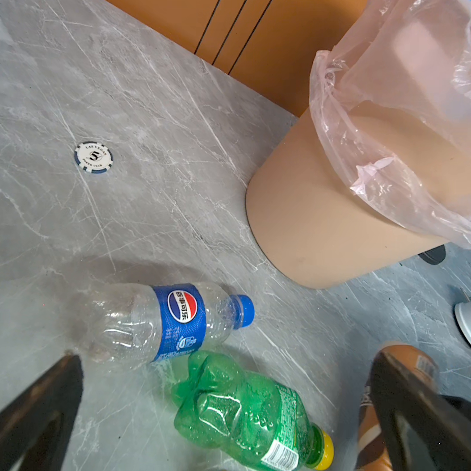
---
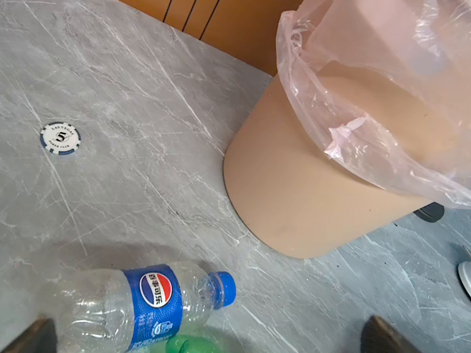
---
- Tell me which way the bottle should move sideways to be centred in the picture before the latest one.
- Right.
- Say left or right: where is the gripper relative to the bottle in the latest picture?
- Right.
